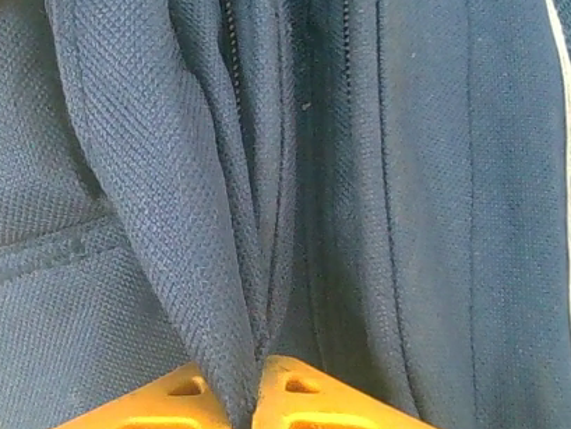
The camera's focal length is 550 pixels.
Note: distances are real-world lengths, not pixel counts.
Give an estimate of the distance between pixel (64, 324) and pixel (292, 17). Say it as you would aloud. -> seven centimetres
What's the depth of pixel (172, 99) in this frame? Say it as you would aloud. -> eight centimetres
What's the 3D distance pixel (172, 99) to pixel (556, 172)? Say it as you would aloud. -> eight centimetres
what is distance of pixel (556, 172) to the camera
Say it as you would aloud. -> twelve centimetres
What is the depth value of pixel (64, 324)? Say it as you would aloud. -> ten centimetres
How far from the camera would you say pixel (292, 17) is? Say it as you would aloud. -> ten centimetres
